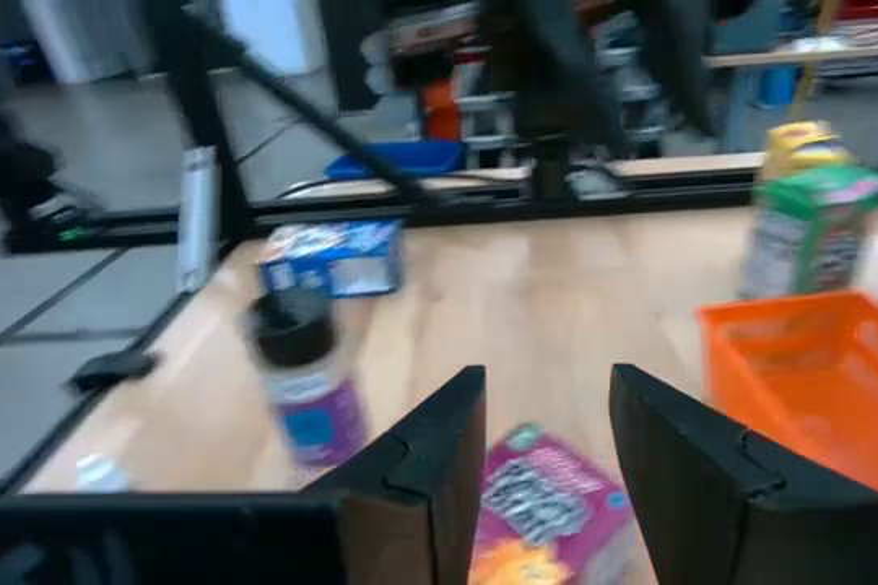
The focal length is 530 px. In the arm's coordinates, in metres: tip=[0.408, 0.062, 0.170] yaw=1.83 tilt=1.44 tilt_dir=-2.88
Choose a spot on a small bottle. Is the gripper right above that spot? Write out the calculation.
Small bottle: pixel (291, 327)
Spot straight below the gripper: below the picture
Error right in the picture ≈ -0.110 m
Error up in the picture ≈ 0.121 m
Picture right, in the arm's axes = (cos(yaw), sin(yaw)) = (cos(1.83), sin(1.83)) = (-0.256, 0.967)
Picture up, in the arm's axes = (-sin(yaw), cos(yaw)) = (-0.967, -0.256)
Move = error right · picture right + error up · picture up = -0.110 · (-0.256, 0.967) + 0.121 · (-0.967, -0.256) = (-0.089, -0.137) m
Goal = tip + move = (0.408, 0.062) + (-0.089, -0.137) = (0.319, -0.075) m
Length of the move = √((-0.089)² + (-0.137)²) = 0.163 m
Lined up (within 0.02 m)? 0.163 ≥ 0.02, so no
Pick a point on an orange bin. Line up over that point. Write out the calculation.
Orange bin: pixel (834, 379)
Spot straight below the gripper: below the picture
Error right in the picture ≈ 0.201 m
Error up in the picture ≈ 0.190 m
Picture right, in the arm's axes = (cos(yaw), sin(yaw)) = (cos(1.83), sin(1.83)) = (-0.256, 0.967)
Picture up, in the arm's axes = (-sin(yaw), cos(yaw)) = (-0.967, -0.256)
Move = error right · picture right + error up · picture up = 0.201 · (-0.256, 0.967) + 0.190 · (-0.967, -0.256) = (-0.235, 0.146) m
Goal = tip + move = (0.408, 0.062) + (-0.235, 0.146) = (0.173, 0.208) m
Length of the move = √((-0.235)² + 0.146²) = 0.277 m
Lined up before moving (within 0.02 m)? 0.277 ≥ 0.02, so no
